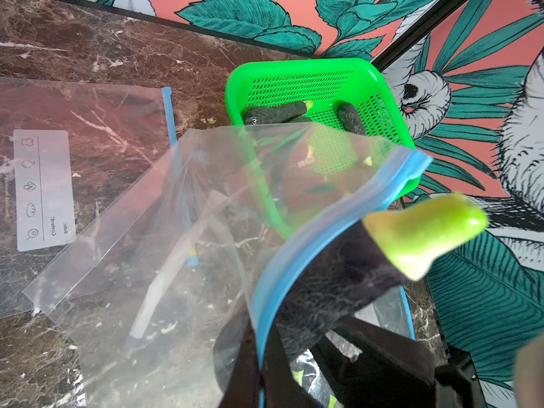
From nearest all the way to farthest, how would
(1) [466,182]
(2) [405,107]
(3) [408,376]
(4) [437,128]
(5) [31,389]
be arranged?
(3) [408,376] → (5) [31,389] → (1) [466,182] → (4) [437,128] → (2) [405,107]

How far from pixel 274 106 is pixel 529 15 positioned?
19.79 inches

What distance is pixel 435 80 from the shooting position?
1.900 ft

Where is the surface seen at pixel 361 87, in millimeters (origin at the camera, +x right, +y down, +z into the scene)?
(191, -236, 495)

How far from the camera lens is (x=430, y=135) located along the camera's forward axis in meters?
0.597

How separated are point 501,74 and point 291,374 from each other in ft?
2.233

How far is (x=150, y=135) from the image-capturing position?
13.15 inches

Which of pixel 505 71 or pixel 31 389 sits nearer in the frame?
pixel 31 389

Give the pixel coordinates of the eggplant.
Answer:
(347, 269)

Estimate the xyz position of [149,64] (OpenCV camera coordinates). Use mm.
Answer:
(-199, -213, 356)

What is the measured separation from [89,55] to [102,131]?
0.115 meters

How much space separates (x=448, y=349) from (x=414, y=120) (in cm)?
54.2

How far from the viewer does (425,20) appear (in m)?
0.565

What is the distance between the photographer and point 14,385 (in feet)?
0.727

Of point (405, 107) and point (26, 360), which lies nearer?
point (26, 360)

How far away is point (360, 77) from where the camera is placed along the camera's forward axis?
1.562ft

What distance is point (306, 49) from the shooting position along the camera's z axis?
1.898 ft

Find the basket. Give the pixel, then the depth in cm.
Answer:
(234,88), 30.8 cm

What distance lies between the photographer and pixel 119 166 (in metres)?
0.306
